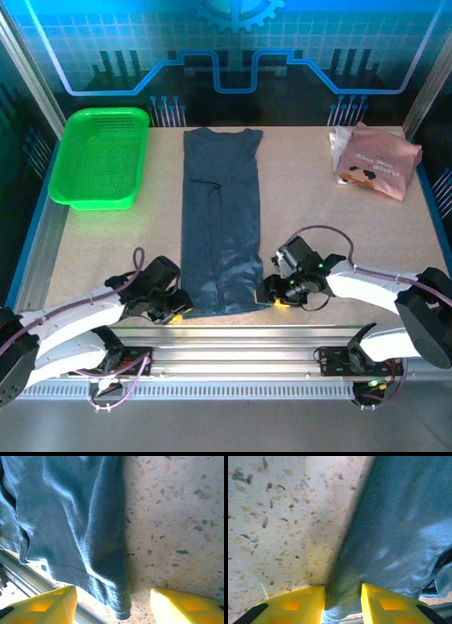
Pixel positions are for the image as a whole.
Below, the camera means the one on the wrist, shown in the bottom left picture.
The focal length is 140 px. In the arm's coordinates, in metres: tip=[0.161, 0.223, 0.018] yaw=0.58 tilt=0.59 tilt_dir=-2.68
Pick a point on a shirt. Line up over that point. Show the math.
Shirt: pixel (70, 508)
Spot straight below the gripper: (114, 592)
Offset right in the image ≈ -0.037 m
Offset up in the image ≈ 0.053 m
Image right, in the arm's axes = (cos(yaw), sin(yaw)) = (cos(0.58), sin(0.58)) = (0.836, 0.548)
Image up, in the arm's axes = (-sin(yaw), cos(yaw)) = (-0.548, 0.836)
Move = offset right × image right + offset up × image up = -0.037 × (0.836, 0.548) + 0.053 × (-0.548, 0.836) = (-0.060, 0.024) m
New position = tip + move = (0.161, 0.223) + (-0.060, 0.024) = (0.101, 0.247) m
Length of the move = √((-0.060)² + 0.024²) = 0.065 m
Lined up already (within 0.02 m)? 0.065 ≥ 0.02, so no
